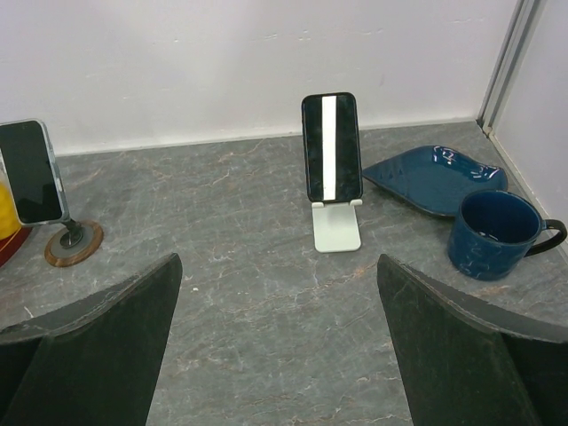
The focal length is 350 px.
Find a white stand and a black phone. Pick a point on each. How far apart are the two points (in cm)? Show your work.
White stand: at (335, 226), depth ≈ 52.4 cm
Black phone: at (332, 153), depth ≈ 46.9 cm
Gap across the image ≈ 10.2 cm
Depth gap = 52.4 - 46.9 = 5.5 cm
Distance = √(gap across the image² + depth gap²) = √(10.2² + 5.5²) = 11.6 cm
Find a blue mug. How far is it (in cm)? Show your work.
Pixel: (498, 226)
Edge pixels: (491, 279), (521, 198)
Size in the image = √((521 - 491)² + (279 - 198)²) = 86 px
True size ≈ 10.7 cm
Depth = focal length · true size / size in the image = 350 · 10.7 / 86 = 43.5 cm
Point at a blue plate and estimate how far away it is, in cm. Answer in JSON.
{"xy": [432, 177], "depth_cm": 55.8}
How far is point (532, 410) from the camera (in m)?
0.061
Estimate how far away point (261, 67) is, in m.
0.646
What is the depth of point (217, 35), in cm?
60.8
